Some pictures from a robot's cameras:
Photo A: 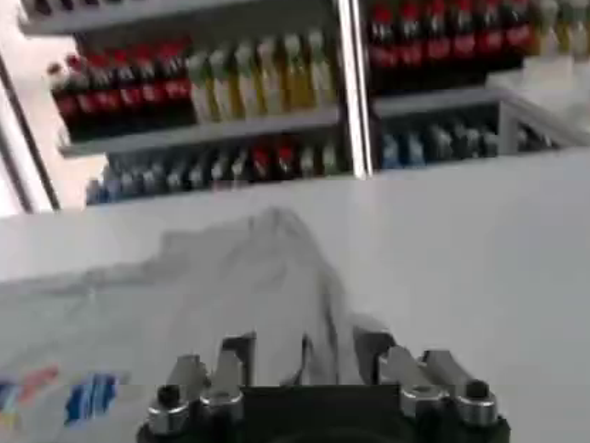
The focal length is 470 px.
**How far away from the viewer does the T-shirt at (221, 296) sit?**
approximately 45.0 cm

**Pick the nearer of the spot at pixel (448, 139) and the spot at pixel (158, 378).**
the spot at pixel (158, 378)

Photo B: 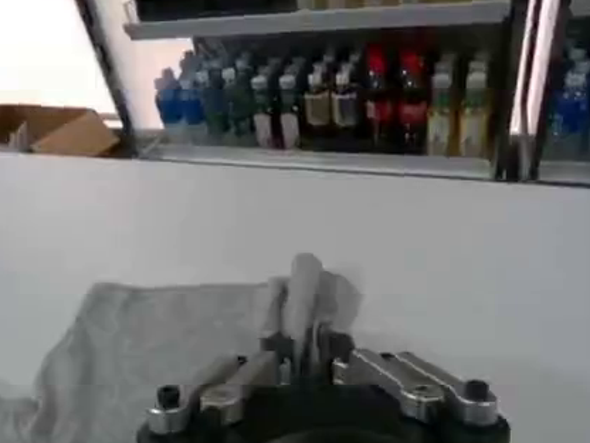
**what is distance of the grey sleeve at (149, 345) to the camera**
approximately 23.7 cm

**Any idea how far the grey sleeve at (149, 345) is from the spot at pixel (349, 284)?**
approximately 10.9 cm

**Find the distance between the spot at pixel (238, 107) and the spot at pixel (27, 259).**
approximately 95.6 cm

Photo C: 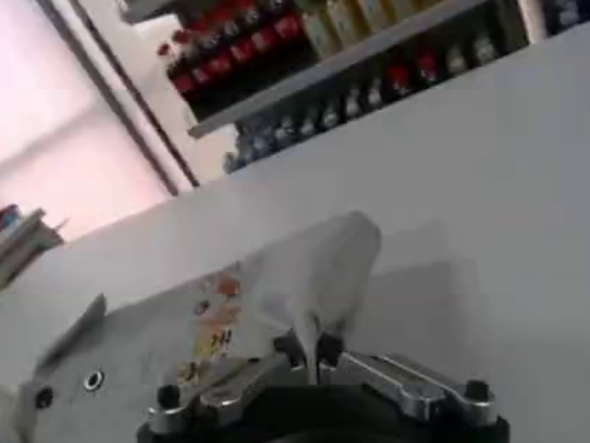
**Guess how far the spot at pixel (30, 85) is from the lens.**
approximately 222.7 cm

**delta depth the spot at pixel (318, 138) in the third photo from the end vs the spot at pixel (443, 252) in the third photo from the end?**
approximately 112.8 cm

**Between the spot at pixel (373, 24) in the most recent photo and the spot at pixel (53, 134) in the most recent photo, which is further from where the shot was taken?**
the spot at pixel (53, 134) in the most recent photo

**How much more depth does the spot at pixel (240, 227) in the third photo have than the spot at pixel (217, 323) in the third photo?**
approximately 14.0 cm

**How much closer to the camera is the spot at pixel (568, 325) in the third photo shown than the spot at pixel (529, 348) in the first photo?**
13.7 cm

